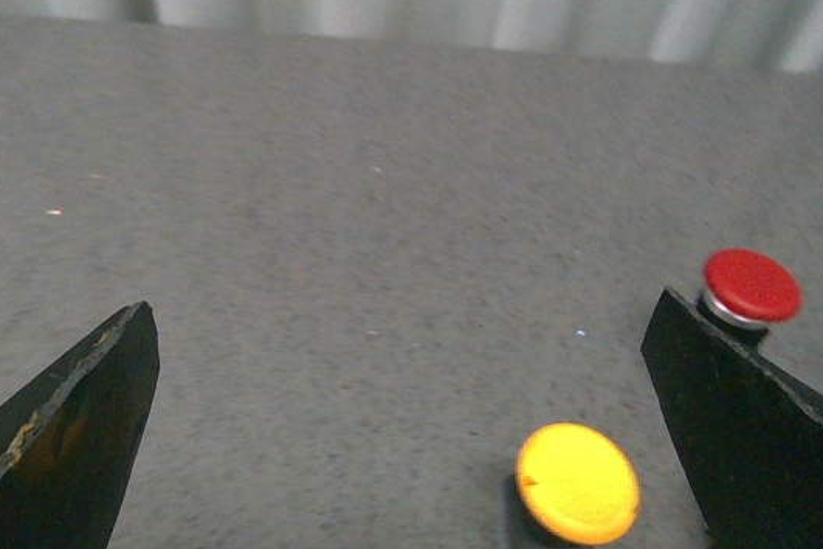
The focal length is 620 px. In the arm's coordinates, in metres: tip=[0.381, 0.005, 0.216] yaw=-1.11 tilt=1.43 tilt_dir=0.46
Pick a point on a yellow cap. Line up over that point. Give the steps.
Yellow cap: at (580, 483)
Going straight down, the gripper lands: below the image
Gap right in the image: about 0.073 m
Gap up in the image: about 0.031 m
Image right, in the arm's axes = (cos(yaw), sin(yaw)) = (cos(-1.11), sin(-1.11)) = (0.445, -0.896)
Image up, in the arm's axes = (-sin(yaw), cos(yaw)) = (0.896, 0.445)
Move = gap right * image right + gap up * image up = 0.073 * (0.445, -0.896) + 0.031 * (0.896, 0.445) = (0.060, -0.052) m
Goal = tip + move = (0.381, 0.005) + (0.060, -0.052) = (0.441, -0.047) m
Distance to move = sqrt(0.060^2 + (-0.052)^2) = 0.079 m
Lined up before moving (within 0.02 m)? 0.079 >= 0.02, so no
